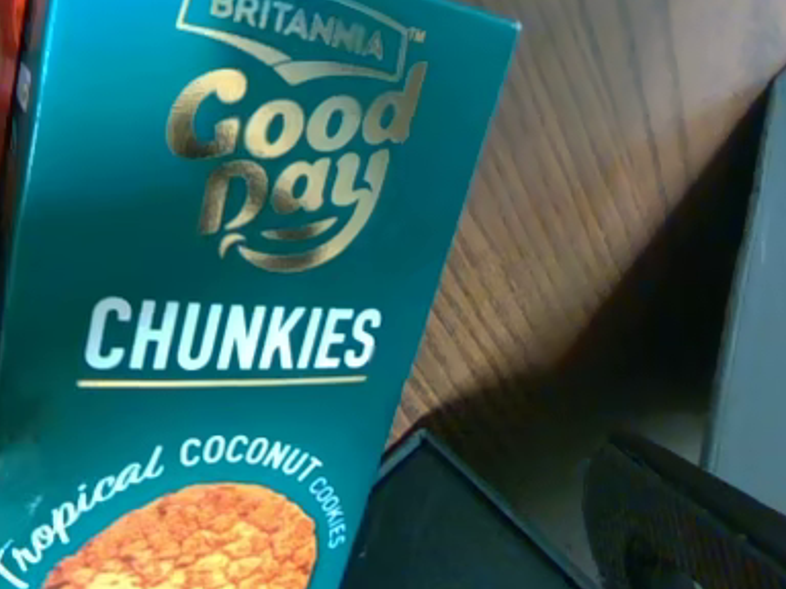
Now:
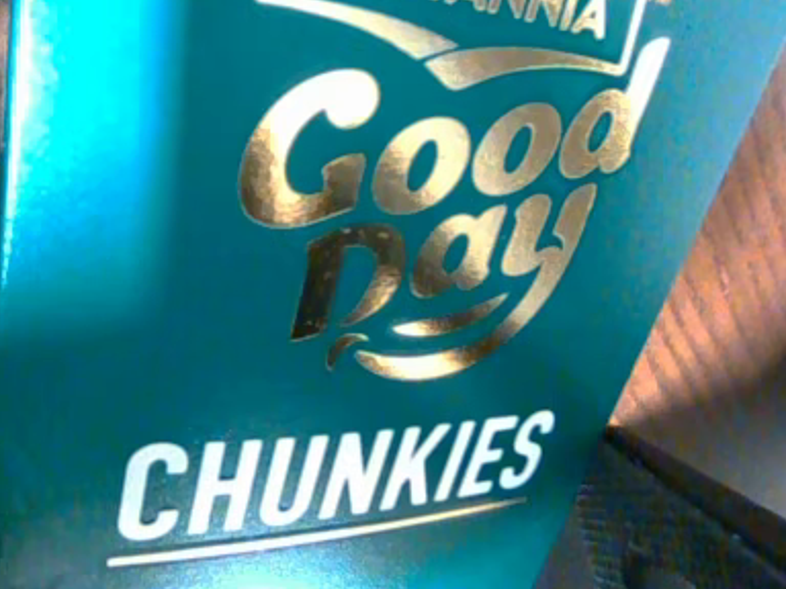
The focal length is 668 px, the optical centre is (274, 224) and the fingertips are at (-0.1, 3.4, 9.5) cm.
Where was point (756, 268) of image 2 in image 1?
[537, 277]
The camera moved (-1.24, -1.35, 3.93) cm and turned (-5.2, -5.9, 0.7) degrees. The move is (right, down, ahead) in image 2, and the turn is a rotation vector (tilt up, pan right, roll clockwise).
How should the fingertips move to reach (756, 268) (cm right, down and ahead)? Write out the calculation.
Same point in image 1: (537, 277)
Lens distortion: small
Corrected for the turn = (537, 277) rotated by (5.2, 5.9, -0.7) degrees = (620, 213)
Parallax in x = 620 - 756 = -136 px
Pixels from centre = 620 - 274 = 346 px
Depth = (focal length * move right - pixels from centre * move ahead) / parallax = (668 * (-1.24) - 346 * 3.93) / (-136) = (-828.32 - 1359.78) / (-136) = -2188.1 / (-136) = 16.1 cm
Right of the camera: about 11.8 cm
Down from the camera: about 1.1 cm
From the fingertips = (right, down, depth) - fingertips = (11.8, 1.1, 16.1) - (-0.1, 3.4, 9.5) = (11.9, -2.3, 6.6) cm
Is that point where the fingertips would close? no
